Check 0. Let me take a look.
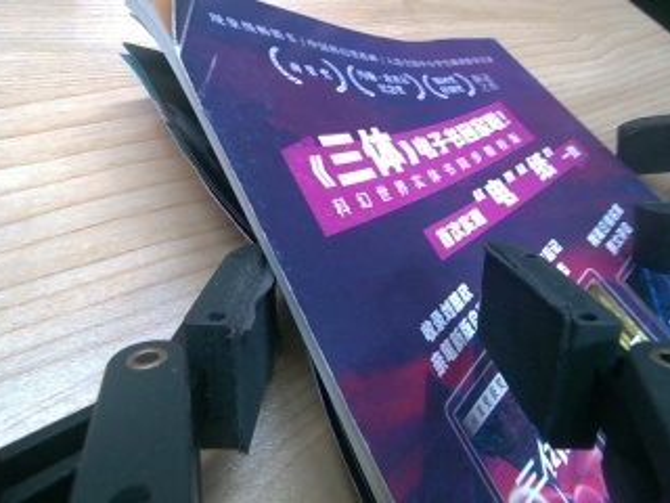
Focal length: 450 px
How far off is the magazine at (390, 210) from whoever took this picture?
11.6 centimetres

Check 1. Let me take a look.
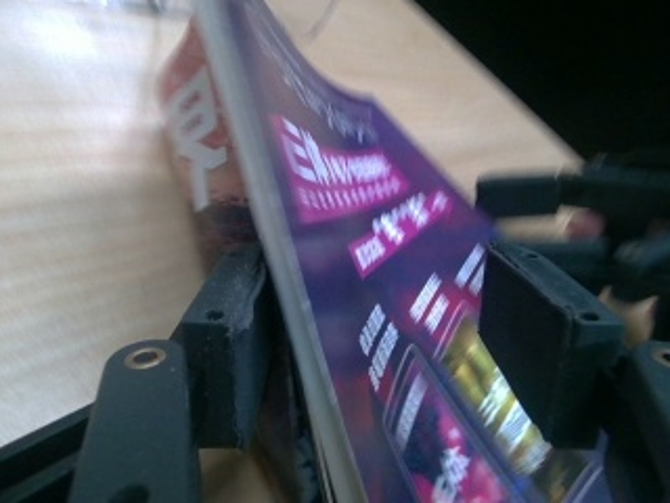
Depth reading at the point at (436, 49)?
41.0 centimetres

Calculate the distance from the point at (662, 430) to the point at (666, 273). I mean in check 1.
11.4 centimetres

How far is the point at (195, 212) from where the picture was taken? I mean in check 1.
14.2 centimetres

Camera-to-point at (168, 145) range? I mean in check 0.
13.3 centimetres

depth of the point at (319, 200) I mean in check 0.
10.4 centimetres

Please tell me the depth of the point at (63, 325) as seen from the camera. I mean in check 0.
9.6 centimetres

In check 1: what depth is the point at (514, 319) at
8.8 centimetres

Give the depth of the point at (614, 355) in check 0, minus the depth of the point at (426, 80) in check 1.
-27.2 centimetres

